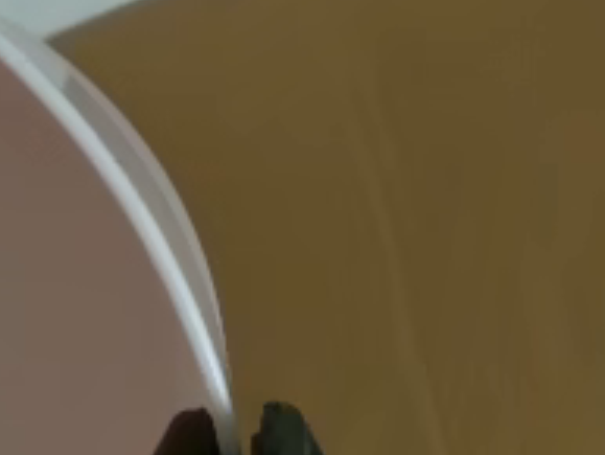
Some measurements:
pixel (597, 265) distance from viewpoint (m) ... 0.47
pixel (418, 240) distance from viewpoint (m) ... 0.49
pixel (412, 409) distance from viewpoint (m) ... 0.49
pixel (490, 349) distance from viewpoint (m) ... 0.48
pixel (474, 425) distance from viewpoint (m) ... 0.48
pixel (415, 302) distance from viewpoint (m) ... 0.49
